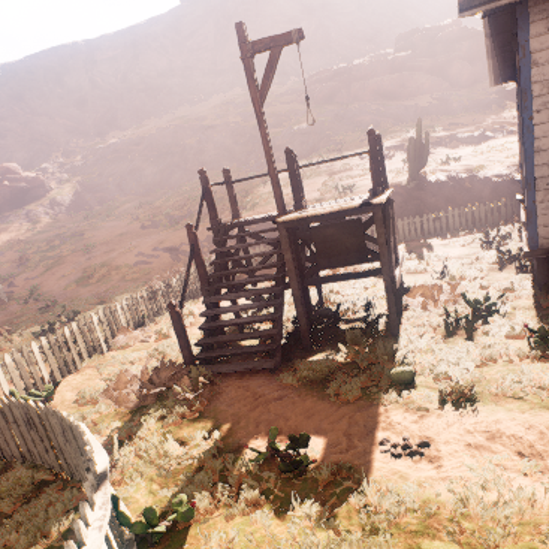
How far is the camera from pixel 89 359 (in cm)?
1134

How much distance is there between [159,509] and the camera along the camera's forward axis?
15.8 feet

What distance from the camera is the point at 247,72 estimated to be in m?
8.86

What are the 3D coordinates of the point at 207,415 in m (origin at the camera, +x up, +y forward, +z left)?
(-2.06, 6.80, 0.96)

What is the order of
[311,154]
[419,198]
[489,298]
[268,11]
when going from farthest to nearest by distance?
1. [268,11]
2. [311,154]
3. [419,198]
4. [489,298]

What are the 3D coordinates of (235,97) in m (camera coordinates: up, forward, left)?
(19.00, 58.10, 3.97)

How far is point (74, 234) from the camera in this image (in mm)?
38091

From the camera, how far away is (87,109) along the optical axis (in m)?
65.7

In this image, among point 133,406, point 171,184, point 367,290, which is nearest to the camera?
point 133,406

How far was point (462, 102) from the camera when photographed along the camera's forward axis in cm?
4095

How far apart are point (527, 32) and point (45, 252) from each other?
3428cm

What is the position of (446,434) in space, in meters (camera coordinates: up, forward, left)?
(-1.79, 4.97, -1.92)

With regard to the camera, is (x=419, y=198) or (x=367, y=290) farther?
(x=419, y=198)

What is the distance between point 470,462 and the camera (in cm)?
436

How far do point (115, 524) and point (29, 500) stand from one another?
2.38m

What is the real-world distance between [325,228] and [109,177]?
148ft

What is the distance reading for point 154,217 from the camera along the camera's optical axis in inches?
1449

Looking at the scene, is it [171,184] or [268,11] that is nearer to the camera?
[171,184]

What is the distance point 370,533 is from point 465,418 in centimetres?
217

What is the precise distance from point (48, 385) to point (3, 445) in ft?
8.98

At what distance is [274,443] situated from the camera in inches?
209

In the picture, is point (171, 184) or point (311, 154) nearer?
point (311, 154)

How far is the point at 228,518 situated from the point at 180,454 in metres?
1.67
